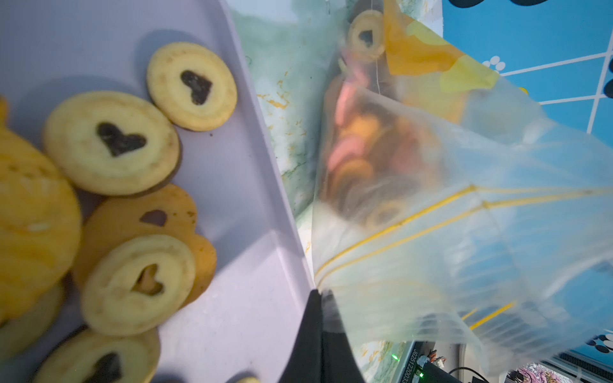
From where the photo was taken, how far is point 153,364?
0.077m

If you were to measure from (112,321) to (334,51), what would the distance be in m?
0.170

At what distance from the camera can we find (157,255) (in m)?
0.072

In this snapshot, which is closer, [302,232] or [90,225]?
[90,225]

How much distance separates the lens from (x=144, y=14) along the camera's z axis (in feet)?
0.250

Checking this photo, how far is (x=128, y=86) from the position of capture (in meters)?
0.075

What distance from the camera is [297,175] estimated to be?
0.137 metres

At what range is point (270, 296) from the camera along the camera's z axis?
5.00 inches

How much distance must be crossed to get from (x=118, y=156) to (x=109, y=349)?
0.058 meters

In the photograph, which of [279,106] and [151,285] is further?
[279,106]

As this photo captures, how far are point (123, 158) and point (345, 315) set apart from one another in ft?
0.309

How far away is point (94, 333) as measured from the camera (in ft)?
0.217

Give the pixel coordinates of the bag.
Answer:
(381, 148)

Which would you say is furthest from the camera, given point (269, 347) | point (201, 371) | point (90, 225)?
point (269, 347)

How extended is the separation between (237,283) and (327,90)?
0.125 metres

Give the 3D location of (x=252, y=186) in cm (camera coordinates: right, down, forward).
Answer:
(-3.3, 0.3, 11.2)

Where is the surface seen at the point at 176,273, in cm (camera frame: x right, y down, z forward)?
(-5.0, 3.1, 7.6)

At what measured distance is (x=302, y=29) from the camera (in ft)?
0.428
